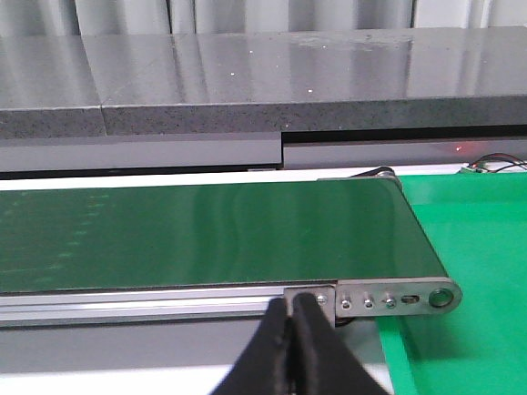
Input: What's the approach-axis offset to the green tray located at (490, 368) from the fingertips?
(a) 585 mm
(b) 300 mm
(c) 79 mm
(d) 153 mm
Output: d
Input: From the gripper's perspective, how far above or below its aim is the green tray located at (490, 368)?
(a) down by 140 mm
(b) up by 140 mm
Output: a
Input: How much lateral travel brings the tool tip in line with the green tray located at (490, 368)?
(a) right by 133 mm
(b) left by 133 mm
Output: a
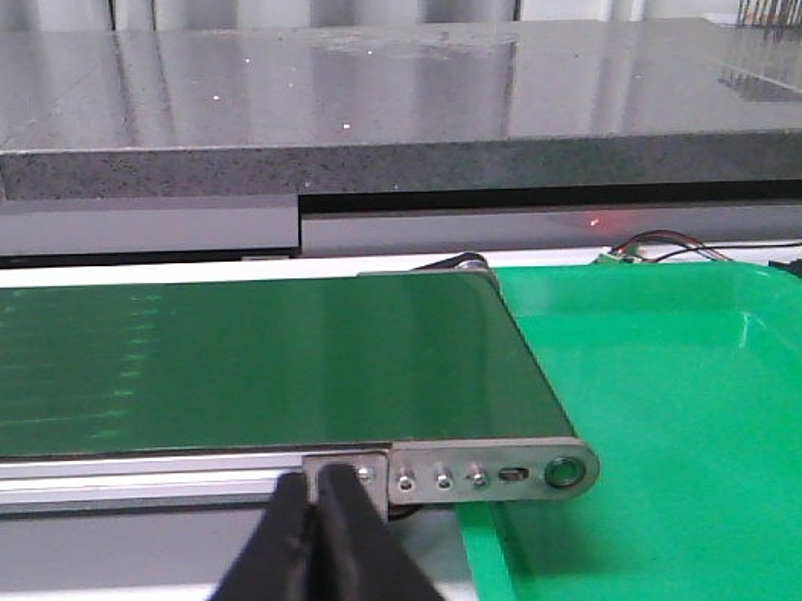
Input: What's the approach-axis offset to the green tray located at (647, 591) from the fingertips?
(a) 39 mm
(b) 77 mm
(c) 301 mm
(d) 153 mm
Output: d
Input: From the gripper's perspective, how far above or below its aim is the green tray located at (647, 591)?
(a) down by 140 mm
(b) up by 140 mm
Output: a
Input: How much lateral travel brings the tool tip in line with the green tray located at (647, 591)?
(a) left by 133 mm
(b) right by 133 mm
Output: b
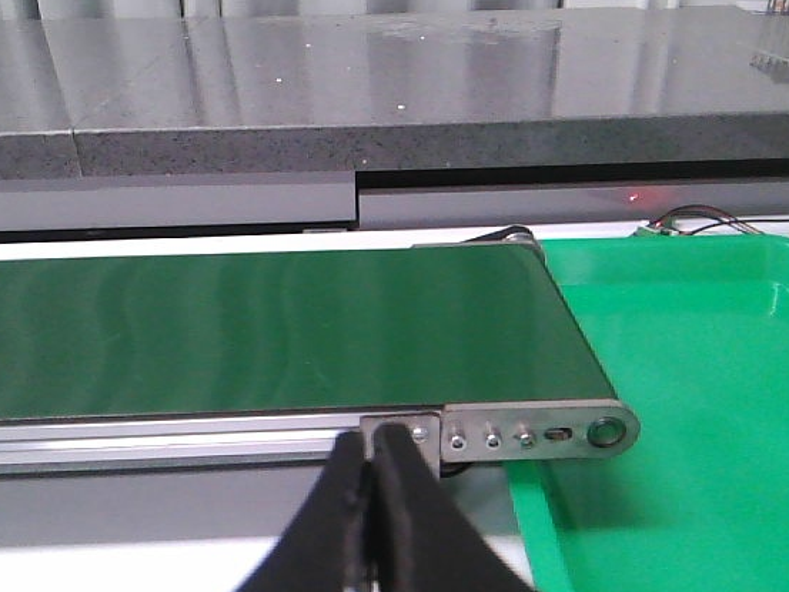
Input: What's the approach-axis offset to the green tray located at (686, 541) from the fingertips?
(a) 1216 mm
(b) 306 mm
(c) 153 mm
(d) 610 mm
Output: c
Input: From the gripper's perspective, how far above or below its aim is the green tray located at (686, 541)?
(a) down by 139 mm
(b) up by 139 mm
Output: a
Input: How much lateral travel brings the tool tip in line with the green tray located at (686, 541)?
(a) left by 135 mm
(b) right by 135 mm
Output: b
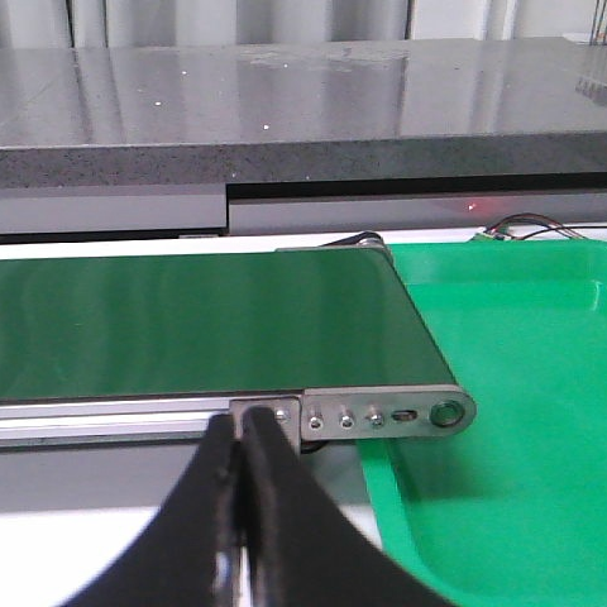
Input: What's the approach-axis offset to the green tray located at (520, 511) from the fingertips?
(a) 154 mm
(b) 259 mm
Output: a
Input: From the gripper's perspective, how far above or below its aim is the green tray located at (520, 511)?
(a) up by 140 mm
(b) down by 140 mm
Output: b
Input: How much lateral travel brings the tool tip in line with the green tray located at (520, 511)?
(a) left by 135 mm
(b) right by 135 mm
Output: b
